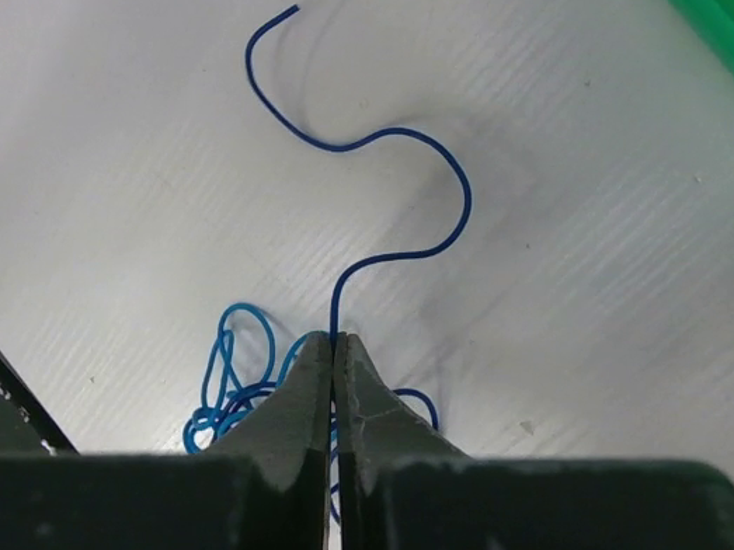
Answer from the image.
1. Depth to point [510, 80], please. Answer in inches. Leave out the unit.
6.2
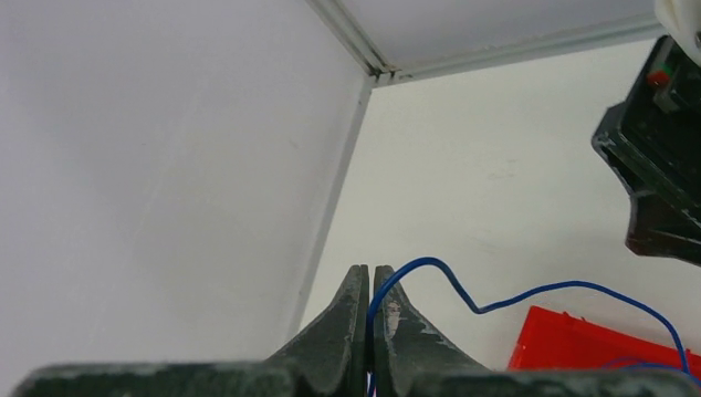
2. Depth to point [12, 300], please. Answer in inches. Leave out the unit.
16.4
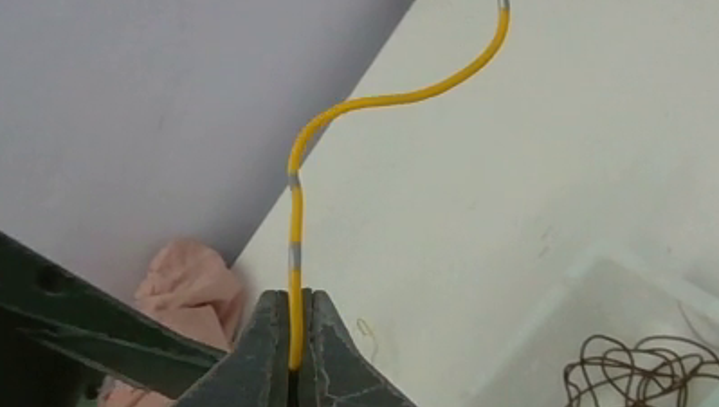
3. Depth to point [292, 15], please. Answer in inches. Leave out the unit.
33.2
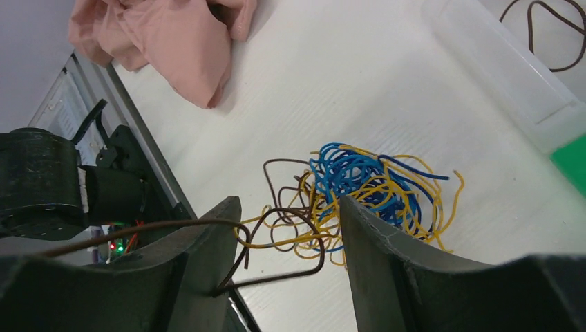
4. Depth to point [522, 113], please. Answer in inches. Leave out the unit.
6.5
